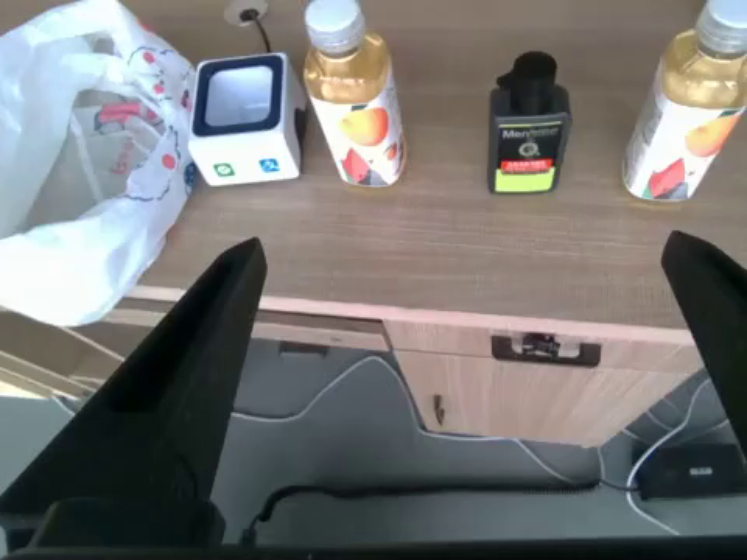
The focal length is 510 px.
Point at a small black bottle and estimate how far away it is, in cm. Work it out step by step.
Location: (528, 133)
Edges: (491, 121), (570, 125)
Span in the image = √((570 - 491)² + (125 - 121)²) = 79 px
True span ≈ 6.1 cm
Depth = focal length · true span / span in the image = 510 · 6.1 / 79 = 39.4 cm
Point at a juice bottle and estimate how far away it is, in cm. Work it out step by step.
Location: (352, 101)
Edges: (310, 100), (395, 85)
Span in the image = √((395 - 310)² + (100 - 85)²) = 86 px
True span ≈ 6.7 cm
Depth = focal length · true span / span in the image = 510 · 6.7 / 86 = 39.7 cm
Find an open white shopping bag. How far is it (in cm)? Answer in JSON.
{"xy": [50, 187], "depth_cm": 52.9}
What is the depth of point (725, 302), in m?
0.09
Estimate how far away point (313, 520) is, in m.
1.00
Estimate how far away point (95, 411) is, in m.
0.07
